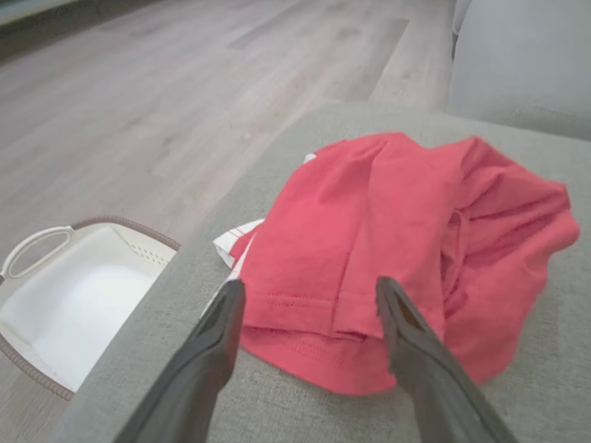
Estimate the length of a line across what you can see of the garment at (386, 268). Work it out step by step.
Actual size ~ 12.9 cm
Endpoints: (322, 387), (455, 142)
Size in the image = sqrt((455 - 322)**2 + (387 - 142)**2) = 279 px
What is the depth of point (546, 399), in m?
0.160
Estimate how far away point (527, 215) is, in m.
0.161
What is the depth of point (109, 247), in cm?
56.1
